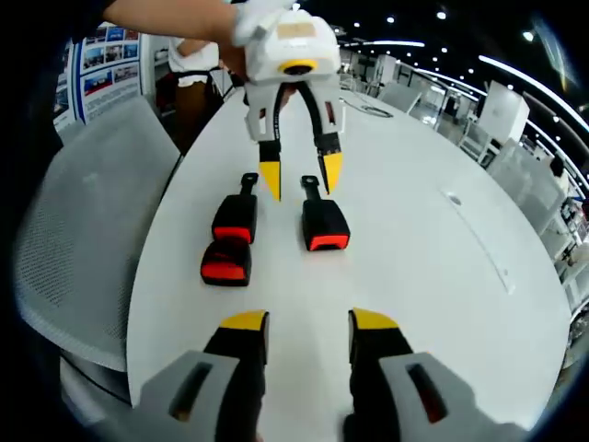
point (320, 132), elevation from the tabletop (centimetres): 12.0
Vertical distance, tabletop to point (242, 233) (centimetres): 2.2
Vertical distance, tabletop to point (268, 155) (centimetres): 9.5
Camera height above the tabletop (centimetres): 18.8
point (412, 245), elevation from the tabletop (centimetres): 0.0
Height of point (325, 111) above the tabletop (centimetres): 14.2
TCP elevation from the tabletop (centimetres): 5.4
